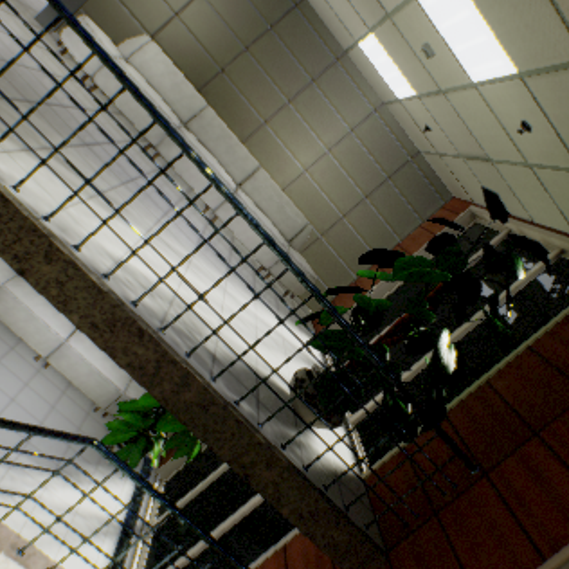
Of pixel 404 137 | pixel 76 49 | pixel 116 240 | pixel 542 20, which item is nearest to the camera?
pixel 542 20

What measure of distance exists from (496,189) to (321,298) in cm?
443

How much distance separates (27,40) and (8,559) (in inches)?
234

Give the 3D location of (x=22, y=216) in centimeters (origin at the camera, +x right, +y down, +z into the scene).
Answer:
(-153, -39, 358)

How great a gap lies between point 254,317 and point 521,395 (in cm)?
307

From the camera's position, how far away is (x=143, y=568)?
7735mm

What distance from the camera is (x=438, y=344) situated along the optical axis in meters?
4.62

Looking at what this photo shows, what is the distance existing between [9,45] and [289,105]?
421 centimetres

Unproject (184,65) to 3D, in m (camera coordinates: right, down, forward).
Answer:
(-1.48, -3.36, 9.12)

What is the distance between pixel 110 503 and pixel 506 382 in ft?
19.3

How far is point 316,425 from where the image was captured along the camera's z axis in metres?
5.16

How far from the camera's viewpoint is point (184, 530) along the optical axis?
7.76m

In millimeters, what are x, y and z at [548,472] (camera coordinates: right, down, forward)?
(1882, 1336, 3900)

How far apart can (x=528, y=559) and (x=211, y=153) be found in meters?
7.35

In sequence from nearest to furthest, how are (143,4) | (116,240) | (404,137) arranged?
1. (116,240)
2. (143,4)
3. (404,137)

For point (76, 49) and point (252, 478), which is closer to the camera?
point (252, 478)

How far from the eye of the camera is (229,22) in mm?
8993

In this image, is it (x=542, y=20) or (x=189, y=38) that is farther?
(x=189, y=38)

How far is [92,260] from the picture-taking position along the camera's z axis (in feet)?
12.8

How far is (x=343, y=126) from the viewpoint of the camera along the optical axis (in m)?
9.45

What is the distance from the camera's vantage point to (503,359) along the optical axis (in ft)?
17.2

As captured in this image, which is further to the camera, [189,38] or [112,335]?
[189,38]

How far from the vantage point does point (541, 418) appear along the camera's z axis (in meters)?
4.35
